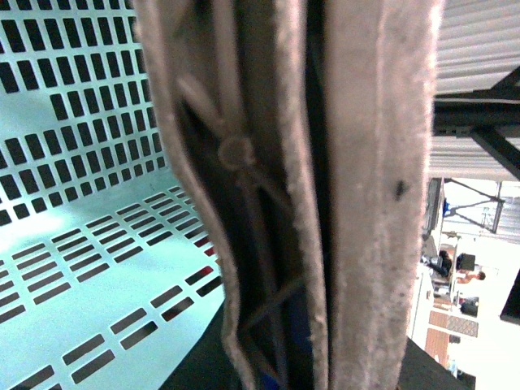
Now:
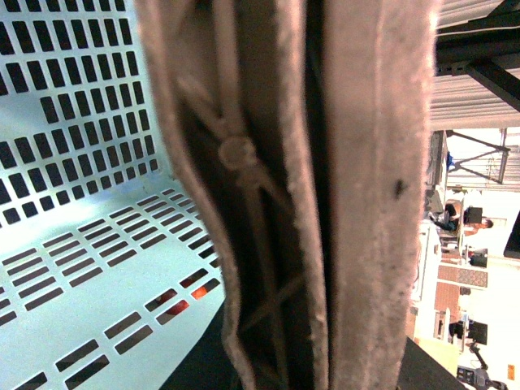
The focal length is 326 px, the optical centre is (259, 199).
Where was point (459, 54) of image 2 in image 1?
[464, 119]
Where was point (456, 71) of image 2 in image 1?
[460, 133]
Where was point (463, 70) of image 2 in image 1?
[467, 133]
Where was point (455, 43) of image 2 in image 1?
[461, 109]
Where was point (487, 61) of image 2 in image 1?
[490, 128]
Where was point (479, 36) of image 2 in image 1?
[483, 105]
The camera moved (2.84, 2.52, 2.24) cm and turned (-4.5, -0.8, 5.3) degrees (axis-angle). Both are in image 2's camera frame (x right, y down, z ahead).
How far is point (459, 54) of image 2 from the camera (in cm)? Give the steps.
In image 1: (464, 119)
Lens distortion: small
Corrected for the turn = (464, 119) rotated by (4.5, 0.8, -5.3) degrees = (466, 71)
Shift in y = 71 - 54 = 17 px
Pixels from centre = 71 - 199 = -128 px
Depth = (focal length * move down - pixels from centre * move ahead) / shift = (326 * 2.52 - (-128) * 2.24) / 17 = (821.52 - (-286.72)) / 17 = 1108.24 / 17 = 65.2 cm
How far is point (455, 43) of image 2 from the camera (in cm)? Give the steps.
In image 1: (461, 109)
Lens distortion: small
Corrected for the turn = (461, 109) rotated by (4.5, 0.8, -5.3) degrees = (462, 60)
Shift in y = 60 - 43 = 17 px
Pixels from centre = 60 - 199 = -139 px
Depth = (focal length * move down - pixels from centre * move ahead) / shift = (326 * 2.52 - (-139) * 2.24) / 17 = (821.52 - (-311.36)) / 17 = 1132.88 / 17 = 66.6 cm
